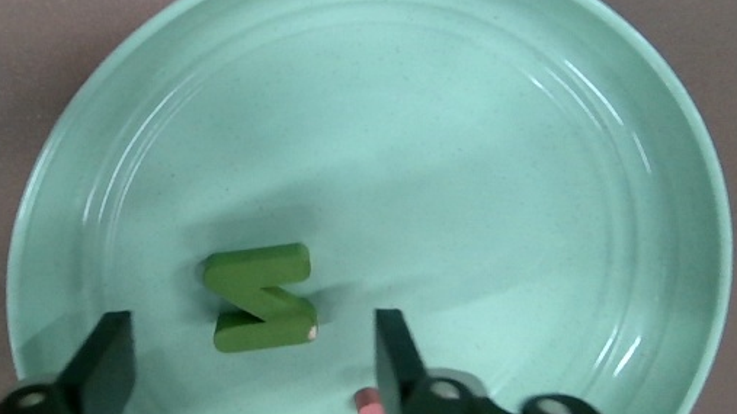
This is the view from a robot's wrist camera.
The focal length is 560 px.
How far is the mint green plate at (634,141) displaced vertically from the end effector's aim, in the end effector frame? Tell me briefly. That's 5.6 cm up, gripper frame.
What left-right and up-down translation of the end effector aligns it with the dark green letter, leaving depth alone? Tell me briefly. Shift it 0.3 cm right and 0.8 cm up.
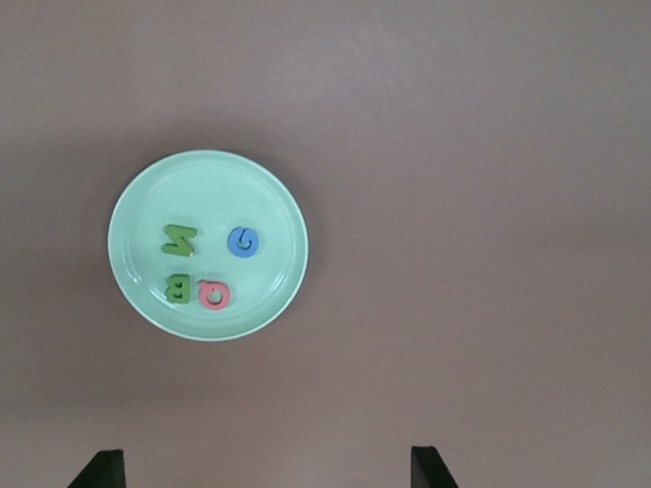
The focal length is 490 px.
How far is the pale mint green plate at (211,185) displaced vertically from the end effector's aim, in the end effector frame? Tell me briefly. That's 11.7 cm up, gripper frame.
